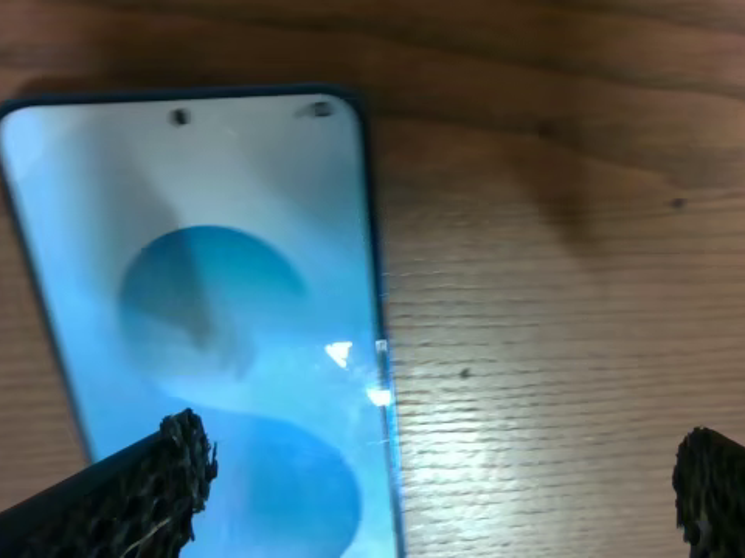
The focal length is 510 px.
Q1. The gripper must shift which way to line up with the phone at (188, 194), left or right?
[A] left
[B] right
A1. A

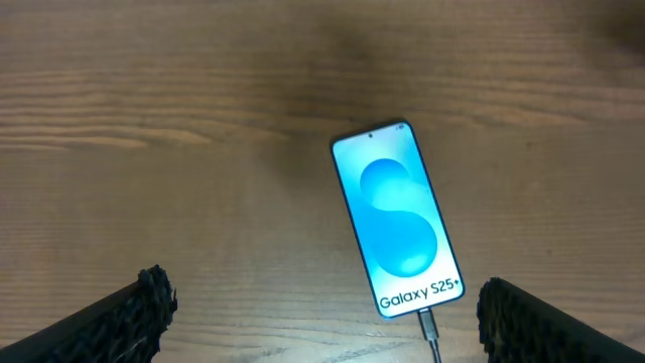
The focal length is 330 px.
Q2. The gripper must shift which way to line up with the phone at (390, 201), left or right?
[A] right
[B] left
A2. A

